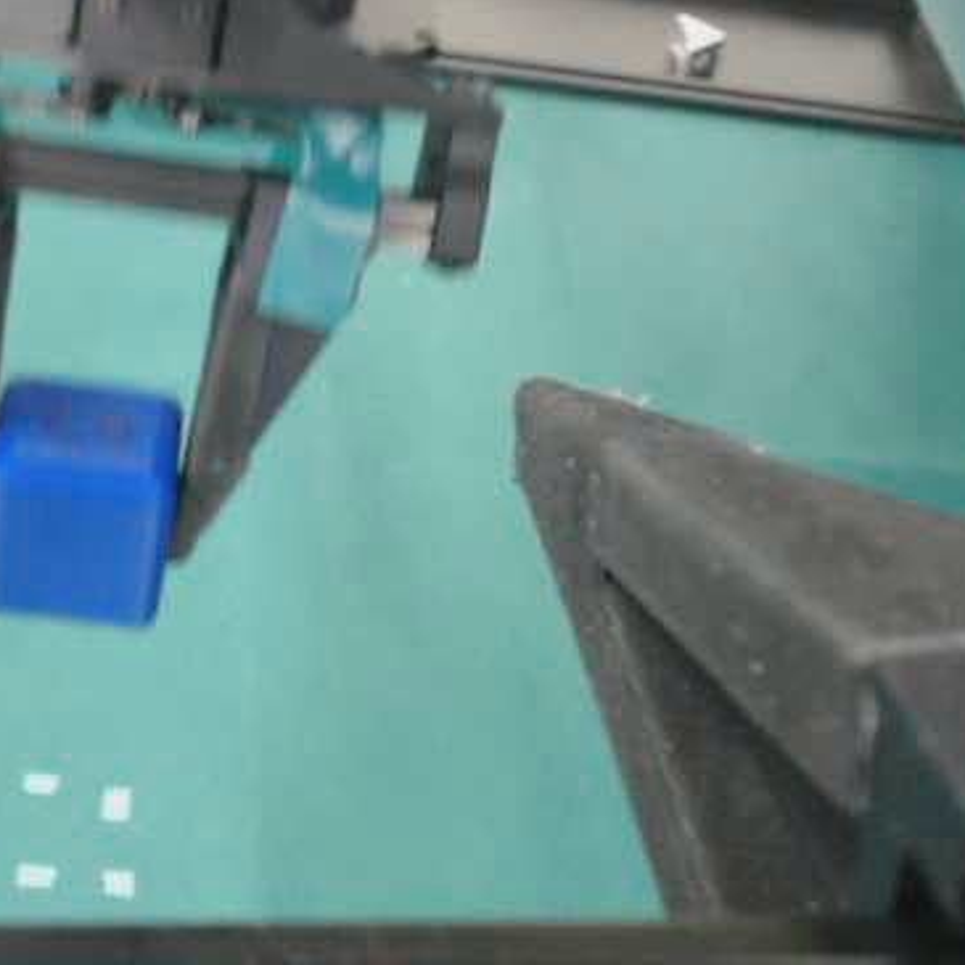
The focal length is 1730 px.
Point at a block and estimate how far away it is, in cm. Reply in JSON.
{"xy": [72, 501], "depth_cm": 26.7}
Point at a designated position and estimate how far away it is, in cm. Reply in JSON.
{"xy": [72, 831], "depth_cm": 43.2}
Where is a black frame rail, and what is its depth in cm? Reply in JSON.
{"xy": [680, 93], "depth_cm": 75.9}
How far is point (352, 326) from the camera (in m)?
0.613
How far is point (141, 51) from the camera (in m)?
0.261
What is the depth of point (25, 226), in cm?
63.0
